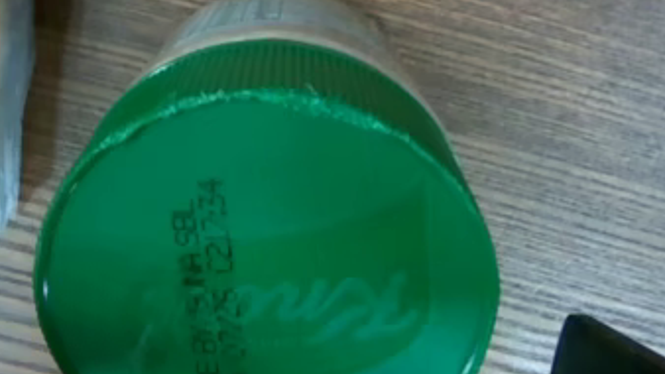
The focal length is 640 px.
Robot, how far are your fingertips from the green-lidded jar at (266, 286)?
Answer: 0.5 in
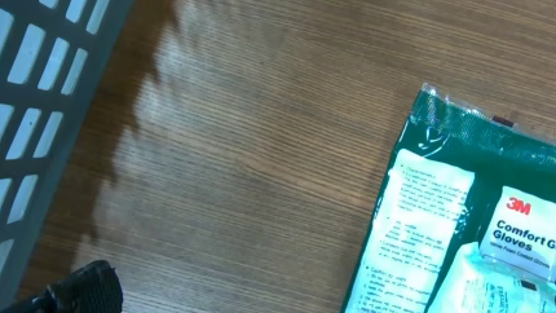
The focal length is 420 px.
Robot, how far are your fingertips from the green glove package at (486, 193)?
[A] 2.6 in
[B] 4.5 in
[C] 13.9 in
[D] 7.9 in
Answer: D
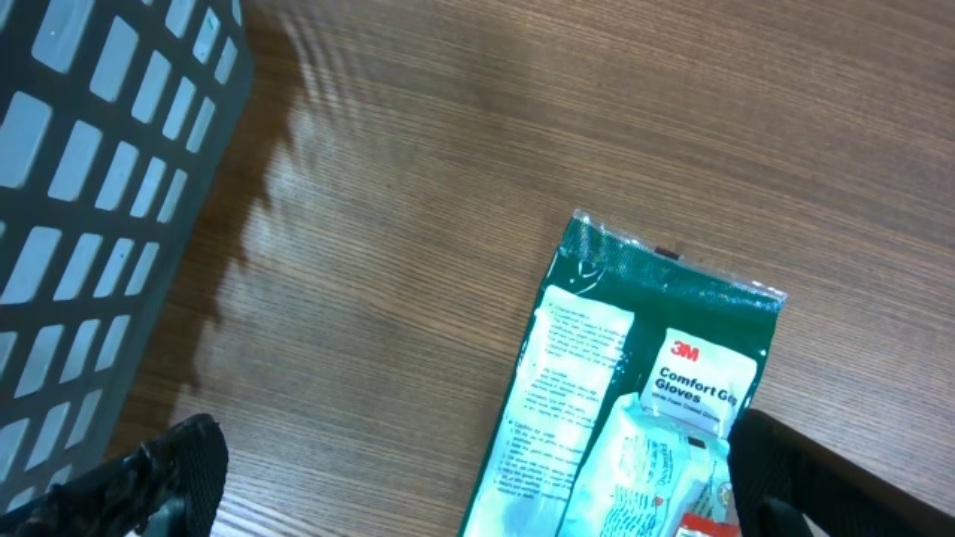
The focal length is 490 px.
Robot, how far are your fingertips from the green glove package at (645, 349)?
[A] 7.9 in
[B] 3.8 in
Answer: A
